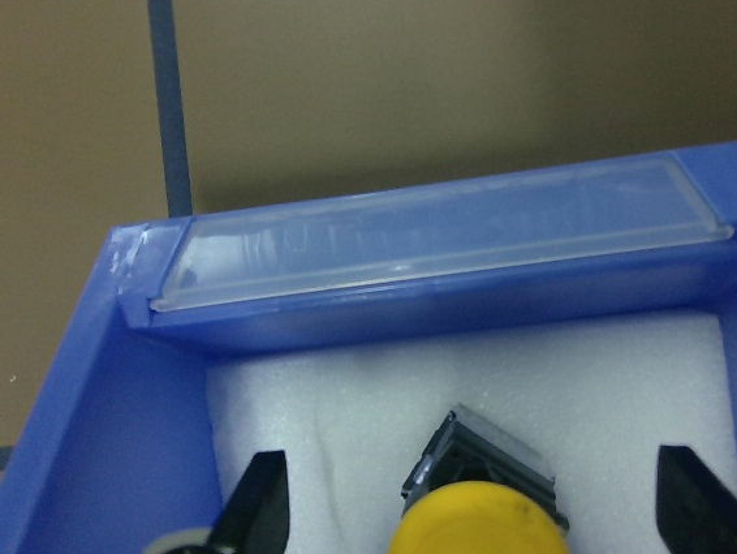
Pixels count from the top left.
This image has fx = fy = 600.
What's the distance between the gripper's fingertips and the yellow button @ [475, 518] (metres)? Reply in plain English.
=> The fingertips are 0.042 m from the yellow button @ [475, 518].
